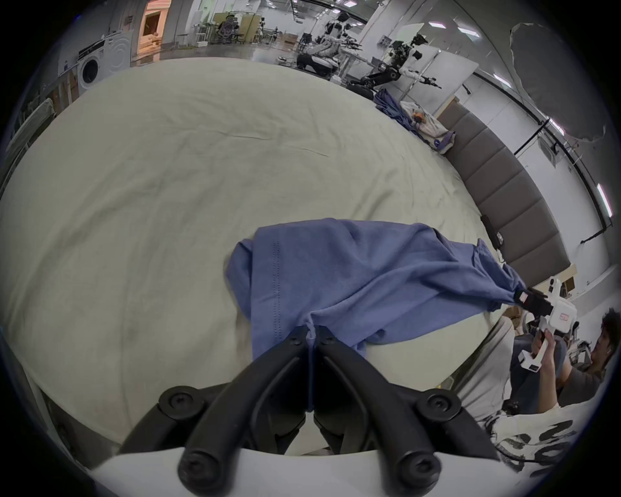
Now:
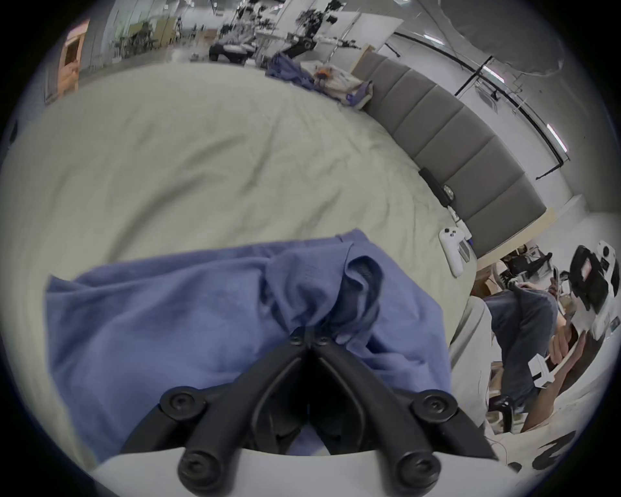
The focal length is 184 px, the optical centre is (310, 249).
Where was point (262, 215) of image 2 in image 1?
[420, 221]
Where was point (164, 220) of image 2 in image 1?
[385, 206]
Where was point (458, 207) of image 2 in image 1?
[505, 251]
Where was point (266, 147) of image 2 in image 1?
[410, 180]
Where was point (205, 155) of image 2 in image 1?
[387, 175]
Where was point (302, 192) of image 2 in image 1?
[430, 215]
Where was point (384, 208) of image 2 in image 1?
[462, 237]
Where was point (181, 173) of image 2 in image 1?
[382, 182]
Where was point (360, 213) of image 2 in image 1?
[453, 236]
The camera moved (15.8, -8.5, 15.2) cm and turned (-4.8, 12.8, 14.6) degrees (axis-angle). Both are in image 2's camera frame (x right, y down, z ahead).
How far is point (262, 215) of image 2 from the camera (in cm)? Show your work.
In image 1: (420, 221)
Lens distortion: too large to triangulate
Depth ≈ 17.5 cm
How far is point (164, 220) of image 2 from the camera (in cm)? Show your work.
In image 1: (385, 206)
Lens distortion: too large to triangulate
Depth ≈ 12.5 cm
